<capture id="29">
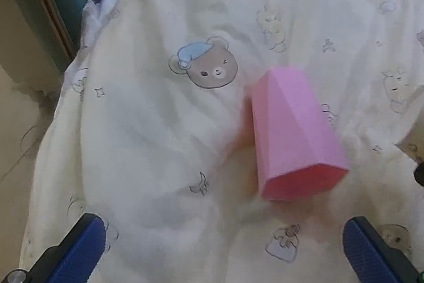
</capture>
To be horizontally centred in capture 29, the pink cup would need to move left.
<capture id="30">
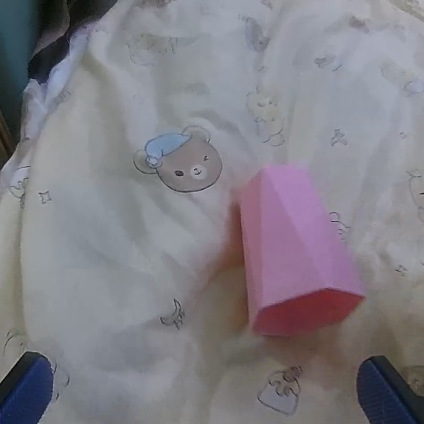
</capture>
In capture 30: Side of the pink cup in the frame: right.
